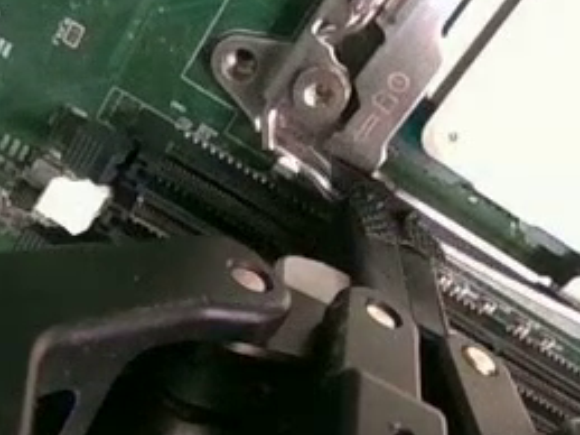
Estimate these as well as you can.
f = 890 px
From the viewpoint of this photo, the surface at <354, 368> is 0.099 metres away.
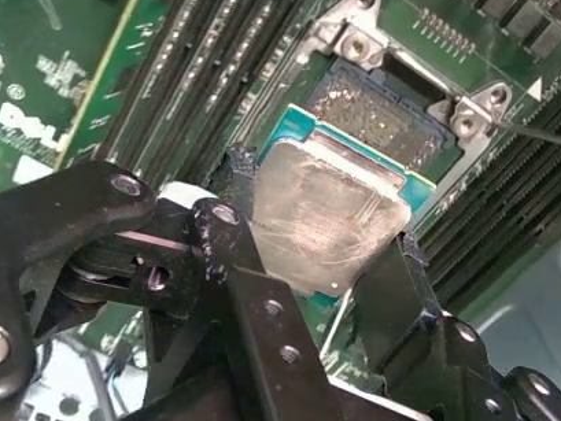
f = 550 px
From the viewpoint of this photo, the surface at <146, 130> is 0.192 metres away.
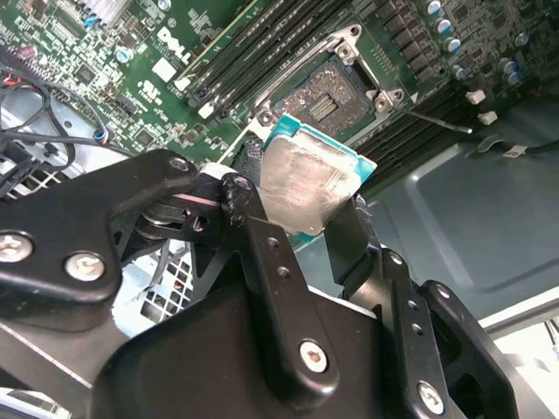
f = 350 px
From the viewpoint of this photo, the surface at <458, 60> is 0.237 metres away.
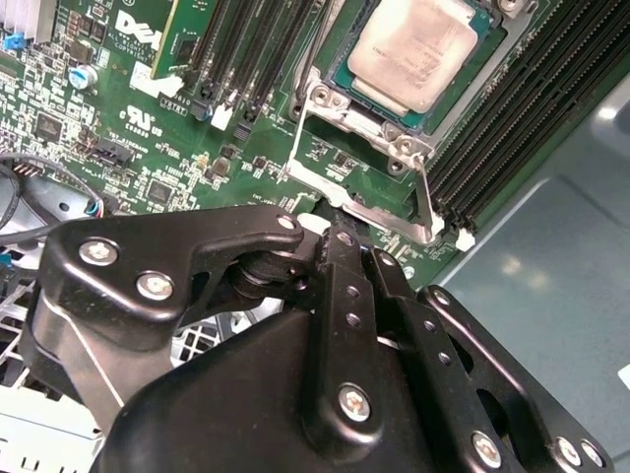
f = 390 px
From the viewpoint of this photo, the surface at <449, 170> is 0.197 metres away.
